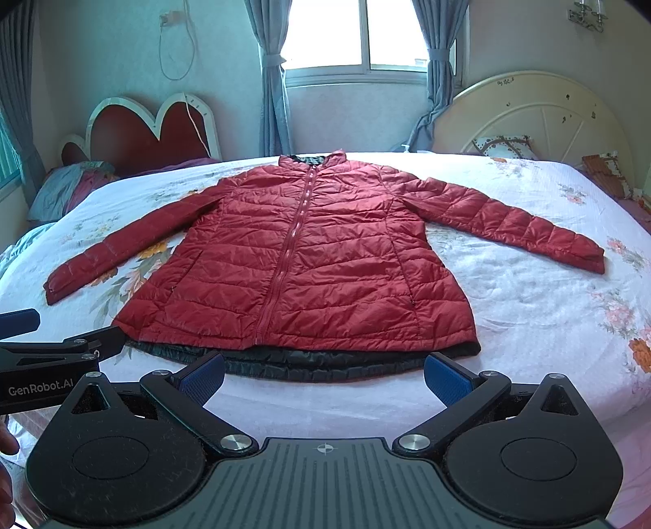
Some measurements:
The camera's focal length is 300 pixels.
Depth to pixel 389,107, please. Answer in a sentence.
That's 5.1 ft.
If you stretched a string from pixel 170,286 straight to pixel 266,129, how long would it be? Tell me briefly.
About 4.6 ft apart.
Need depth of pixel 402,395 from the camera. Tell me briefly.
1.0 ft, roughly.
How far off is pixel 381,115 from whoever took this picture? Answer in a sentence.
The depth is 5.2 ft.
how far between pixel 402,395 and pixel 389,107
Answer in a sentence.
I'd say 5.6 ft.
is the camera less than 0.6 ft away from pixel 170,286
no
